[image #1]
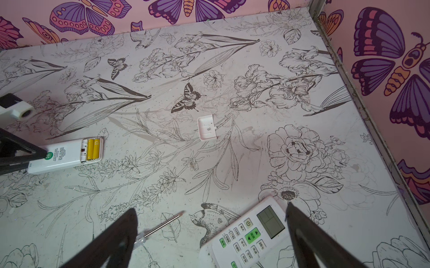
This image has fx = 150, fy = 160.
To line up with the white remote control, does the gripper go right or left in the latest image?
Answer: Left.
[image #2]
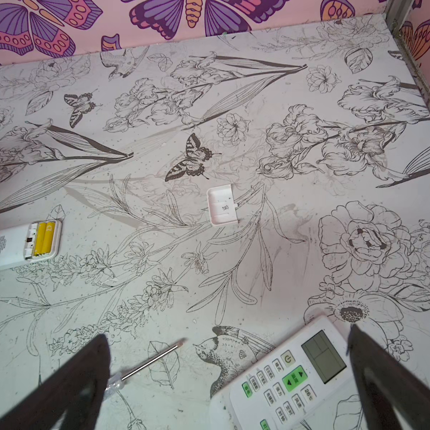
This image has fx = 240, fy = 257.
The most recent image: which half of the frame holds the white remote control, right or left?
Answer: Right.
